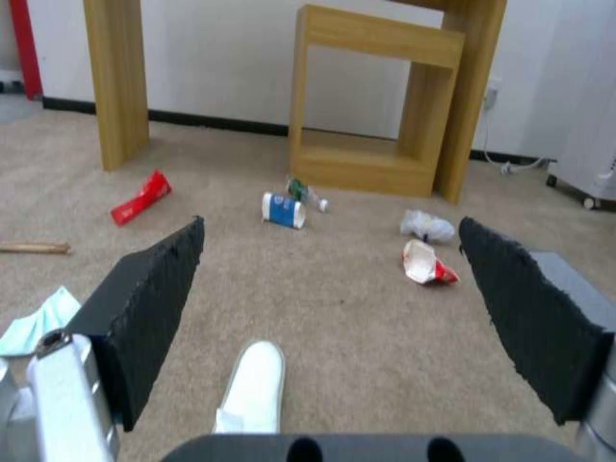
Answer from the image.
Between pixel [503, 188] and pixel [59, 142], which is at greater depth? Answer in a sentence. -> I think pixel [503, 188].
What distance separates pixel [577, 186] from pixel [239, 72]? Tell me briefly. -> Straight line: 1.76 m.
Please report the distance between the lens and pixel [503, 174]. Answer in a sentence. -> The camera is 1.69 m from pixel [503, 174].
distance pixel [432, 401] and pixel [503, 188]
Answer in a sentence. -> I'd say 1.30 m.
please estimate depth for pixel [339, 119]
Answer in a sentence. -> Pixel [339, 119] sits about 1.71 m away.
